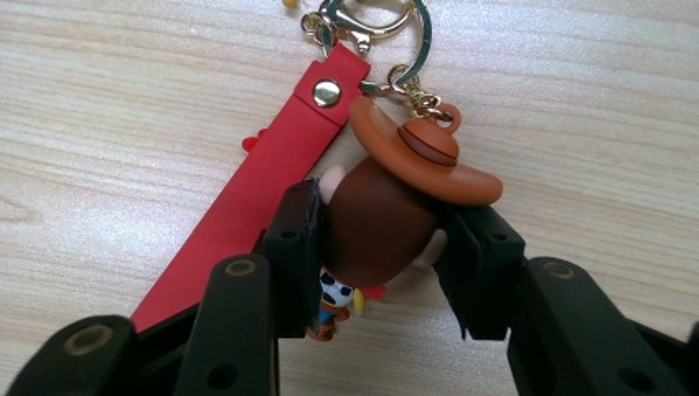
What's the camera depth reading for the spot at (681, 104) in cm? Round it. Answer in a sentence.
It's 10cm away.
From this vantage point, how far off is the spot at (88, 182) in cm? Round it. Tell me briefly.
11cm from the camera.
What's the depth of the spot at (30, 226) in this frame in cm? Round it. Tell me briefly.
Somewhere near 11cm.
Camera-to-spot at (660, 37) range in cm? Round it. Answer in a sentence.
I'd estimate 10cm.
